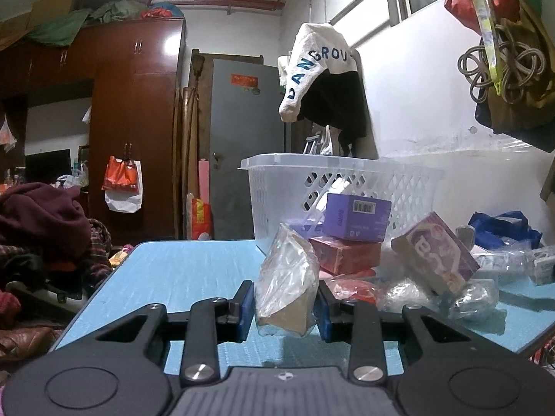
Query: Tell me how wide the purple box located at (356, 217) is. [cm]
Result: 3.9 cm
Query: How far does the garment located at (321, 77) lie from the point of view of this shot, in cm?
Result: 130.1 cm
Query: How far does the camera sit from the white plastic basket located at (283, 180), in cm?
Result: 31.1 cm
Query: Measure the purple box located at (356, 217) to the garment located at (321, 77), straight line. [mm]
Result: 1294 mm
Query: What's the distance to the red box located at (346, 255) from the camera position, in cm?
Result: 23.2 cm
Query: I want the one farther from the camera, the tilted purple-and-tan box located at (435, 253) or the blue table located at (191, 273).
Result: The blue table
